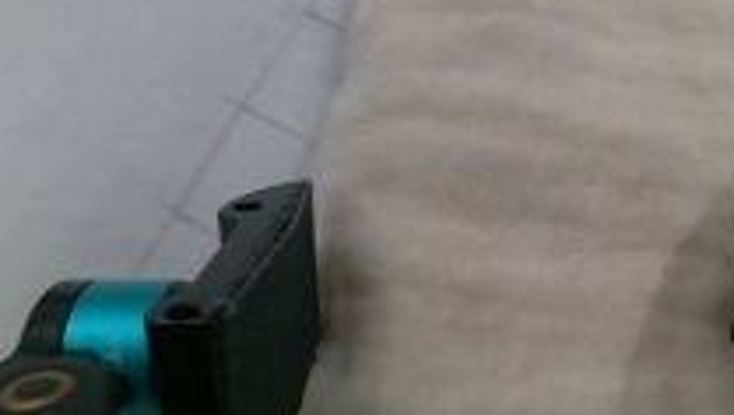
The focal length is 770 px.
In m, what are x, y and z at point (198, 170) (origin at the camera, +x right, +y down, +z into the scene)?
(-0.025, -0.006, 0.120)

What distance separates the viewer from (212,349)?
65 millimetres

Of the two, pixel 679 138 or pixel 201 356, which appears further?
pixel 679 138

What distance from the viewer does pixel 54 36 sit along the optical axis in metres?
0.13

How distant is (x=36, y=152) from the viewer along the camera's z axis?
0.12 metres

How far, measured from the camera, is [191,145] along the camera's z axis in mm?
121

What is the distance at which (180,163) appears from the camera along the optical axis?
0.12m

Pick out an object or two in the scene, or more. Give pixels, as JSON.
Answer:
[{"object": "band", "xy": [574, 131]}]

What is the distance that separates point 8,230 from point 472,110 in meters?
0.07

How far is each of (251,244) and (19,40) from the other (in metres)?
0.07

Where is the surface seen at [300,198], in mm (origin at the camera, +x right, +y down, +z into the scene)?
(-7, -1, 85)

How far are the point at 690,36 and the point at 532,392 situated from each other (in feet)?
0.16

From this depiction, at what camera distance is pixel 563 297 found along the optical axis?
8.5 cm

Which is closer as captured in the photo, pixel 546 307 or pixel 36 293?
pixel 546 307

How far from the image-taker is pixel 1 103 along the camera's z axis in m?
0.12

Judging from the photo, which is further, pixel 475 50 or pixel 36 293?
pixel 36 293

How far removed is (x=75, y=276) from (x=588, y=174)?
0.07 meters

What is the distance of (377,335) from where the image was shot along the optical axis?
0.09 meters
